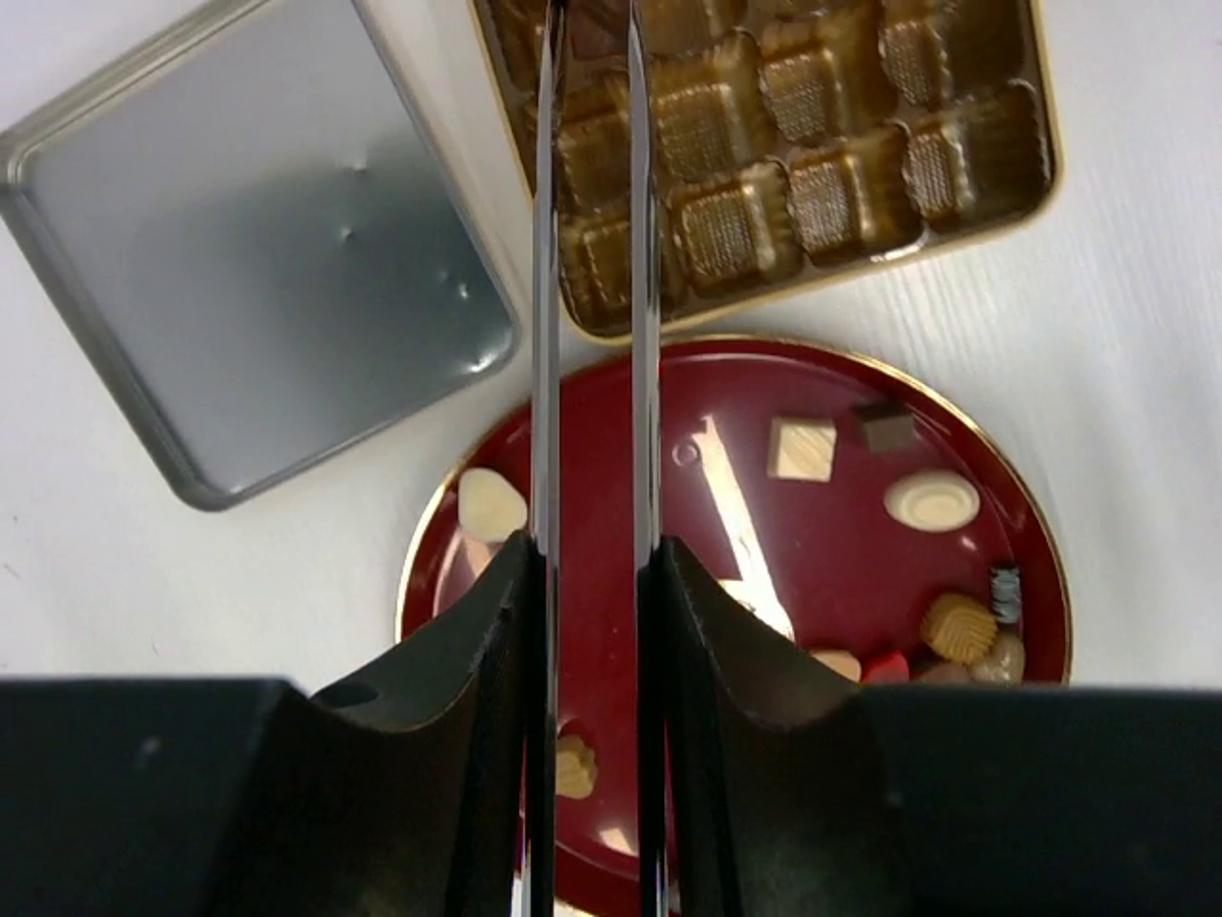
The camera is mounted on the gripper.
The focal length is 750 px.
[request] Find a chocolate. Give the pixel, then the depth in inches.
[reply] <930, 501>, 12.7 inches
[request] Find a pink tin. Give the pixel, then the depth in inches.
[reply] I can't spot any pink tin.
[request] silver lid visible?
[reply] yes
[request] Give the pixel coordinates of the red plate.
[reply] <747, 570>
